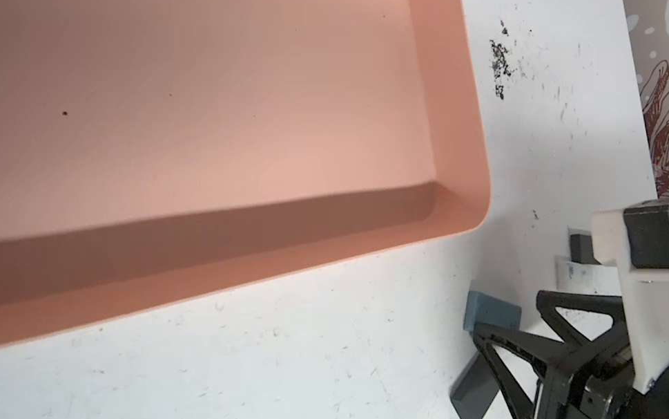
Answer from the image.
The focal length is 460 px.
far object the salmon-pink storage box @ (156, 69) vs the surface at (612, 45) ... the surface at (612, 45)
the surface at (213, 153) distance from lens ... 235 mm
spatial distance the surface at (612, 45) to the surface at (284, 90) ... 435 mm
